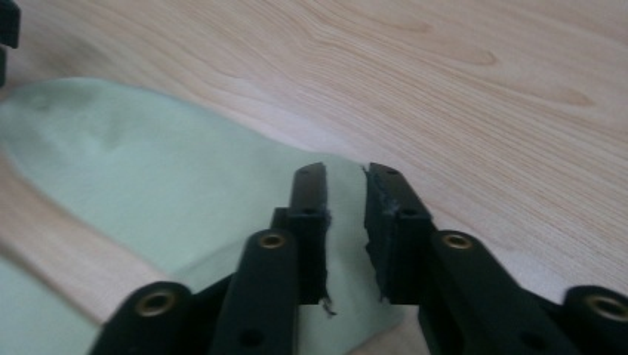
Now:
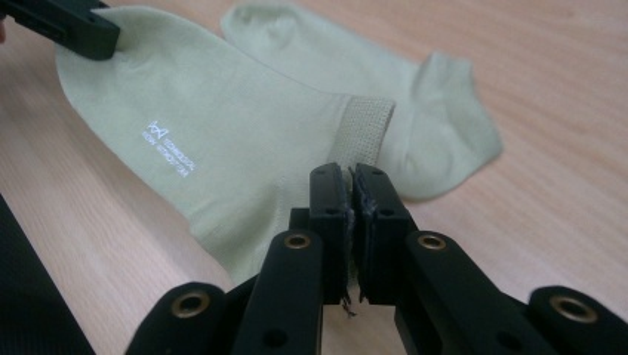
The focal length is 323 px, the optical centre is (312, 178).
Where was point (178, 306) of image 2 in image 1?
on the gripper
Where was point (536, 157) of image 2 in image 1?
hidden
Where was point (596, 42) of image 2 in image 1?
[524, 98]
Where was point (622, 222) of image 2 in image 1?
out of view
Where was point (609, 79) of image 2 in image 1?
[541, 155]
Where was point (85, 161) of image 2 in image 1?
out of view
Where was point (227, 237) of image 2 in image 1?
out of view
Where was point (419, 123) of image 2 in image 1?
hidden
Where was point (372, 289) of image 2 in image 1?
on the gripper
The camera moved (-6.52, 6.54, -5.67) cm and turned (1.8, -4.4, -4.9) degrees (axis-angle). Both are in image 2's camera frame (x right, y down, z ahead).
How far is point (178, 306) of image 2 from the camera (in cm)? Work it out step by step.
Match in image 1: it moves with the camera, so can't triangulate
Depth by eye ≈ 5.8 cm
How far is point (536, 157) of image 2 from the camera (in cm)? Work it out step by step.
Match in image 1: hidden, so can't triangulate
Depth by eye ≈ 17.7 cm
